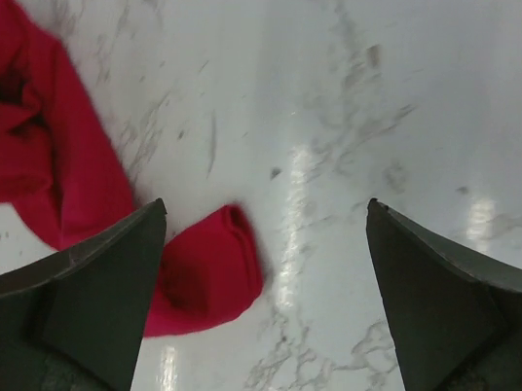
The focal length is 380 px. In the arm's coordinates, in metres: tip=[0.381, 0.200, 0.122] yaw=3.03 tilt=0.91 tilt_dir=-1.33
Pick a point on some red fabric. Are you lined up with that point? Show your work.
Red fabric: at (36, 152)
Going straight down, the gripper lands at: (334, 184)
Offset right in the image ≈ -0.230 m
Offset up in the image ≈ 0.023 m
Image right, in the arm's axes = (cos(yaw), sin(yaw)) = (cos(3.03), sin(3.03)) = (-0.994, 0.111)
Image up, in the arm's axes = (-sin(yaw), cos(yaw)) = (-0.111, -0.994)
Move = offset right × image right + offset up × image up = -0.230 × (-0.994, 0.111) + 0.023 × (-0.111, -0.994) = (0.226, -0.048) m
Goal = tip + move = (0.381, 0.200) + (0.226, -0.048) = (0.607, 0.152) m
Distance to move = √(0.226² + (-0.048)²) = 0.231 m
Lined up (within 0.02 m)? 0.231 ≥ 0.02, so no
